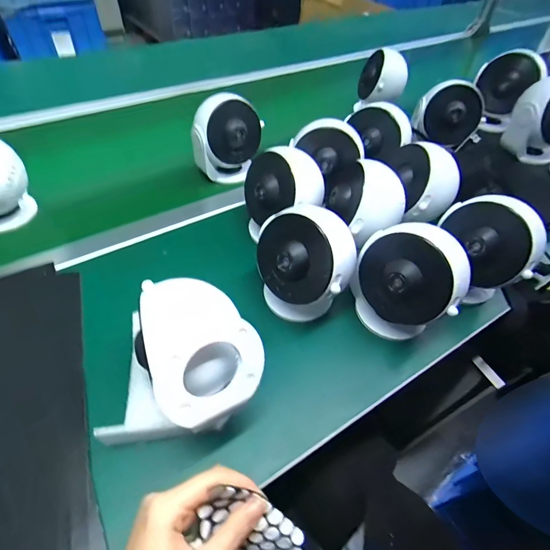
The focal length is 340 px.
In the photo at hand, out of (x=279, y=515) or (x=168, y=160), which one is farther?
(x=168, y=160)

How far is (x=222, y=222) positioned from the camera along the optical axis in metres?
0.494

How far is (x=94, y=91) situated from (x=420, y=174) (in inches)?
38.58

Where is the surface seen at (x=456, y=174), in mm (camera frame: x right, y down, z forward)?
(238, -132, 449)

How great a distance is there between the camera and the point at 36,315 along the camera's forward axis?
0.386m

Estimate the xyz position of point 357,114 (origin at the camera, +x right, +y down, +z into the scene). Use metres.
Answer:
(0.127, -0.249, 0.530)

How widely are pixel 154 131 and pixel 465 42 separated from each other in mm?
1245

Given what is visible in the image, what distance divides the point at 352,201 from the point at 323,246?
4.06 inches

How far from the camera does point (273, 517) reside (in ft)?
0.748

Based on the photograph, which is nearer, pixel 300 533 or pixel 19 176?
pixel 300 533

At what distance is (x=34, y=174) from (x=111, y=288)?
2.363ft

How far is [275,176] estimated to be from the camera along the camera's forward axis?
1.383 ft

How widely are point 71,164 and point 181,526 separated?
39.78 inches

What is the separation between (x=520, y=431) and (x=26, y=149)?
1.253 meters

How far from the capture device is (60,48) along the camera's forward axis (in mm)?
1691

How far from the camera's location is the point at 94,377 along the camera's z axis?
13.81 inches

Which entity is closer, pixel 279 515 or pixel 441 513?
pixel 279 515

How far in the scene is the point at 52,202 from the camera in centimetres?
96.8

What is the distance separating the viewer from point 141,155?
992 millimetres

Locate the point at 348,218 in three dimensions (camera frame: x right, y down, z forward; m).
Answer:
(0.087, -0.066, 0.406)

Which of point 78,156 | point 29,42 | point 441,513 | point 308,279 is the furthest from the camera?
point 29,42

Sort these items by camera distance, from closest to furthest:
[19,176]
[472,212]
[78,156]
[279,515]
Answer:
[279,515], [472,212], [19,176], [78,156]

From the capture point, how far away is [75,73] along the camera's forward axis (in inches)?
37.59
